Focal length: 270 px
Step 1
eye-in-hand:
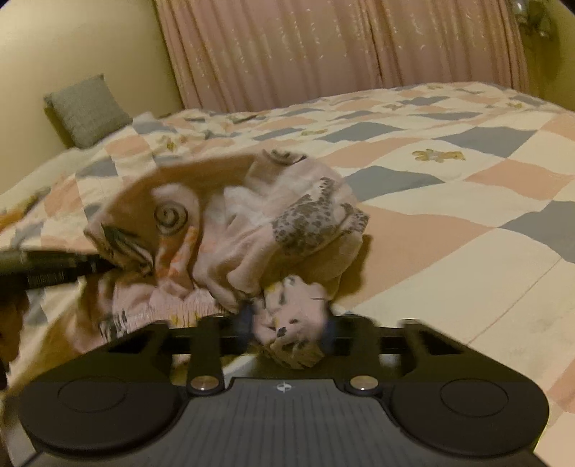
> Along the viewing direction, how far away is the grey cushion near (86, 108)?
roughly 36.1 inches
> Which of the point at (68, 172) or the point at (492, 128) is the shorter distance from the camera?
the point at (492, 128)
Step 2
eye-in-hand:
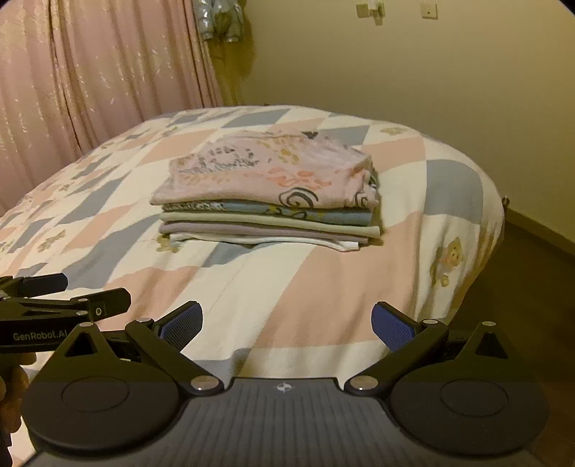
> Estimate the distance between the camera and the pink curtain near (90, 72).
roughly 45.5 inches
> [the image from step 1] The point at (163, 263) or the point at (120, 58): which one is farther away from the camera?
the point at (120, 58)
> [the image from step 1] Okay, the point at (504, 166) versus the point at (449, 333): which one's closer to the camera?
the point at (449, 333)
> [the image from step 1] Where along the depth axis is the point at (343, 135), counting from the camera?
roughly 21.7 inches
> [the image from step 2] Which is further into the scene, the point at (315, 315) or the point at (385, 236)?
the point at (385, 236)
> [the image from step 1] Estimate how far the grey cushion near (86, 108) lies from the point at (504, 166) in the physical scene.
roughly 61.4 inches
